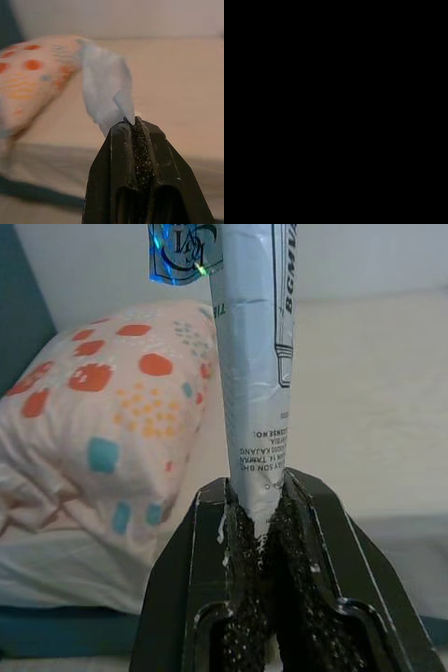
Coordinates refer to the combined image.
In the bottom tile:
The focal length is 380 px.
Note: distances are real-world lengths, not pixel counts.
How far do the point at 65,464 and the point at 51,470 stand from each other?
0.028 metres

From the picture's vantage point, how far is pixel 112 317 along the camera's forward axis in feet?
2.583

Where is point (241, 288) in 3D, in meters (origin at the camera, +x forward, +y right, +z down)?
(0.068, 0.003, -0.028)

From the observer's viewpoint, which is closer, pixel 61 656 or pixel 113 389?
pixel 113 389

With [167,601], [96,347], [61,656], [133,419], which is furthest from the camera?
[61,656]

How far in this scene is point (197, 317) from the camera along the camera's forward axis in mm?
843

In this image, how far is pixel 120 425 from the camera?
0.537 m

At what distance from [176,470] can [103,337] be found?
0.316 m

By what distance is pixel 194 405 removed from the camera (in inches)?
26.09

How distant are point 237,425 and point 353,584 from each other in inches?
1.37

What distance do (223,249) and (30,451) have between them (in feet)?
1.803

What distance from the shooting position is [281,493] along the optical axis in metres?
0.080

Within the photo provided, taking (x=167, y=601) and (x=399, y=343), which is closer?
(x=167, y=601)

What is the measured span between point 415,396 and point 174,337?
495mm

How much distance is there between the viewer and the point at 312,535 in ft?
0.226

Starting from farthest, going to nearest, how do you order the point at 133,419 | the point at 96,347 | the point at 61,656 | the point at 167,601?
the point at 61,656 → the point at 96,347 → the point at 133,419 → the point at 167,601

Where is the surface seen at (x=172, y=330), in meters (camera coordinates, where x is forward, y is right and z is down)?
(0.735, -0.100, -0.224)

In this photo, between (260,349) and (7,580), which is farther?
(7,580)

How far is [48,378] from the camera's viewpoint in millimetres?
609

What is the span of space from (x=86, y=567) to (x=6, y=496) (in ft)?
0.526

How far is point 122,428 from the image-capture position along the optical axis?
534 millimetres

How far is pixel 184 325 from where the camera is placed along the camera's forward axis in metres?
0.777

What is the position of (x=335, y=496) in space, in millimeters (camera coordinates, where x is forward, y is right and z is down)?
(76, 22, 10)
